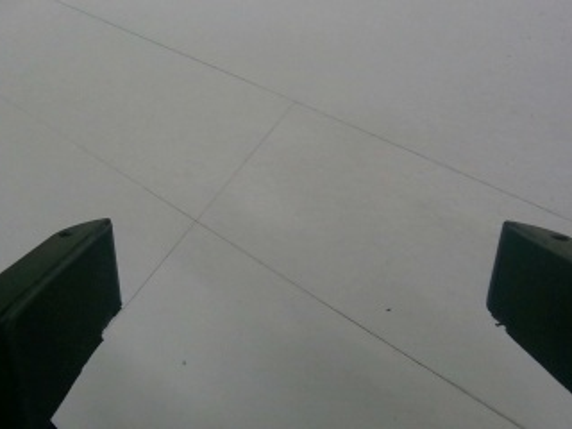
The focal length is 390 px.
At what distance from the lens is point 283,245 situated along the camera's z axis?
18.9 cm

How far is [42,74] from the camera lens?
0.266 metres

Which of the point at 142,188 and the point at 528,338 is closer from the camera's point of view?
the point at 528,338

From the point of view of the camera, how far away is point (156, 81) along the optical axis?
250 millimetres

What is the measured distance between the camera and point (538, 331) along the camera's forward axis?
0.272 feet

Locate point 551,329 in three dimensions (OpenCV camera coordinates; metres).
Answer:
(0.053, 0.023, 0.080)

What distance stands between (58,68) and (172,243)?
17.4 centimetres

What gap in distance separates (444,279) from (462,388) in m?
0.044

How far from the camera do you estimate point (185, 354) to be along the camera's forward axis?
0.170 m

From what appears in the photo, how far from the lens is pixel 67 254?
0.236 ft

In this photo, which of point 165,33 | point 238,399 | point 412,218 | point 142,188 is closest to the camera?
point 238,399

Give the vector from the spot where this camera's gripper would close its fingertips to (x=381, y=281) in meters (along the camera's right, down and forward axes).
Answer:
(0.040, 0.022, 0.064)

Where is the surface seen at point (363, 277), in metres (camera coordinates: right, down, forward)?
(0.035, 0.029, 0.178)

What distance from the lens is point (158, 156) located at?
22.2 centimetres

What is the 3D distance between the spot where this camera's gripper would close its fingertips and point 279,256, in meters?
0.075

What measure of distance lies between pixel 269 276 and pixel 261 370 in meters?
0.042

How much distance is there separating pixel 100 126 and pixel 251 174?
107 mm

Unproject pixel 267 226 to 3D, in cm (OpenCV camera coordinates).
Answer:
(-1.0, 0.6, 19.5)

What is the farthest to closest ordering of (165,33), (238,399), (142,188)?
(165,33) → (142,188) → (238,399)

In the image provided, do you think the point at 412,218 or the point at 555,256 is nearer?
the point at 555,256

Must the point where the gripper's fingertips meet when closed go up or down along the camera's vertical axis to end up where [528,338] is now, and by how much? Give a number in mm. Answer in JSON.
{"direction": "down", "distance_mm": 18}

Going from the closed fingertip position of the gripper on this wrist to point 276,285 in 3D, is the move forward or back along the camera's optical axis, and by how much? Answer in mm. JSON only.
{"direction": "forward", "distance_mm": 68}

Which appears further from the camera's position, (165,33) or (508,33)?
(165,33)

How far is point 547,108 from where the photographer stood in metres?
0.210

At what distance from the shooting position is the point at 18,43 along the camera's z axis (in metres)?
0.285
